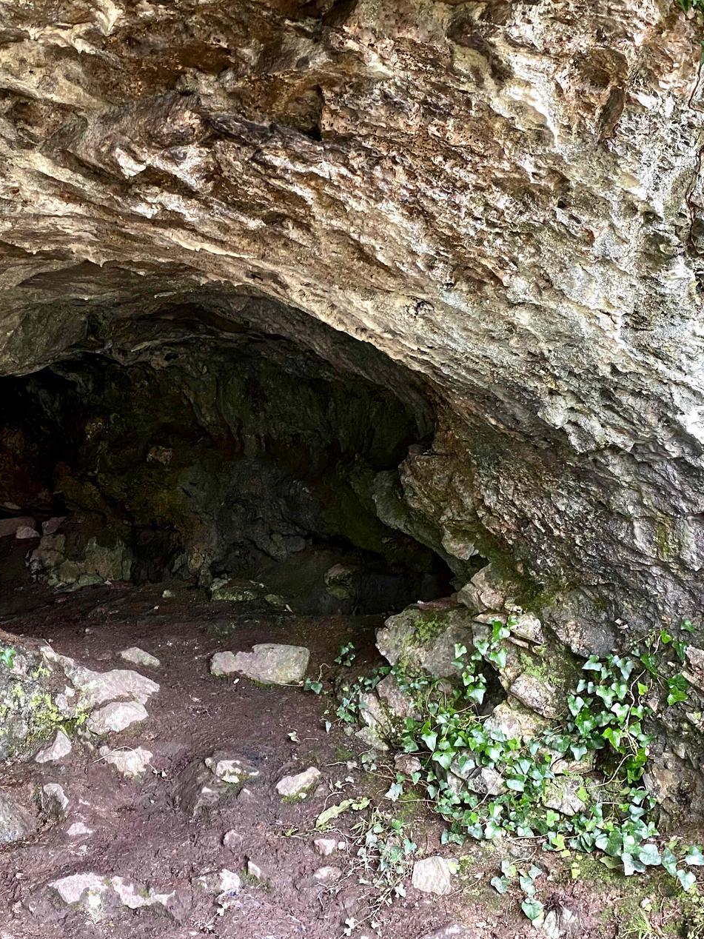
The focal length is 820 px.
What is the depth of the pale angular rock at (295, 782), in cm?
448.8
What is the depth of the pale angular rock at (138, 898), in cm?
380.1
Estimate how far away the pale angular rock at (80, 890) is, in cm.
379.9
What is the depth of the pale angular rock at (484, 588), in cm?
479.7
